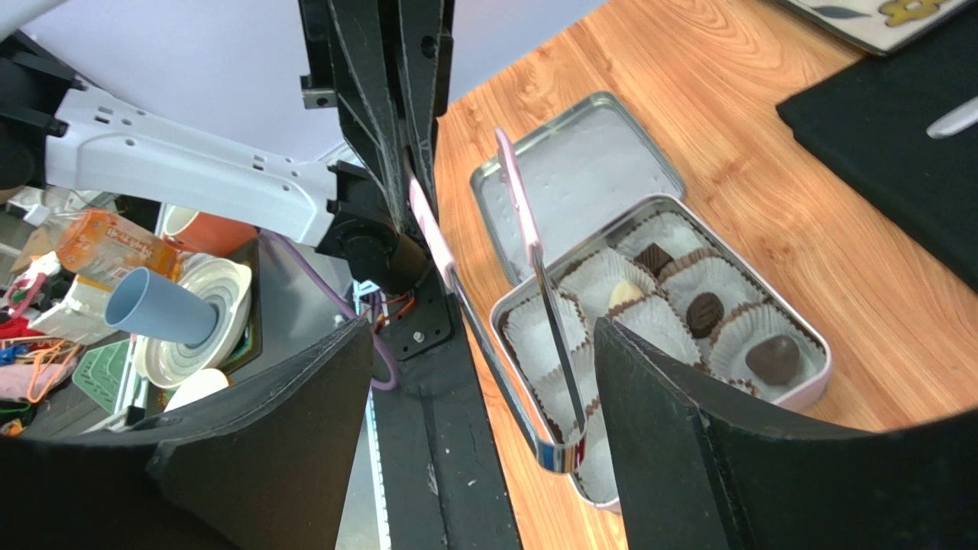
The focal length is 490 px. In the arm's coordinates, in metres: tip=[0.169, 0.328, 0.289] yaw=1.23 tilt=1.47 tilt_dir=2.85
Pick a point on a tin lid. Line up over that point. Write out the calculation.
Tin lid: at (596, 166)
Going straight down, the gripper lands at: (654, 479)
Offset right in the picture ≈ -0.002 m
Offset up in the picture ≈ 0.301 m
Picture right, in the arm's axes = (cos(yaw), sin(yaw)) = (cos(1.23), sin(1.23)) = (0.334, 0.942)
Picture up, in the arm's axes = (-sin(yaw), cos(yaw)) = (-0.942, 0.334)
Move = offset right * picture right + offset up * picture up = -0.002 * (0.334, 0.942) + 0.301 * (-0.942, 0.334) = (-0.284, 0.099) m
Target = tip + move = (0.169, 0.328) + (-0.284, 0.099) = (-0.115, 0.427) m
Length of the move = sqrt((-0.284)^2 + 0.099^2) = 0.301 m
Already lined up (within 0.02 m)? 0.301 >= 0.02, so no
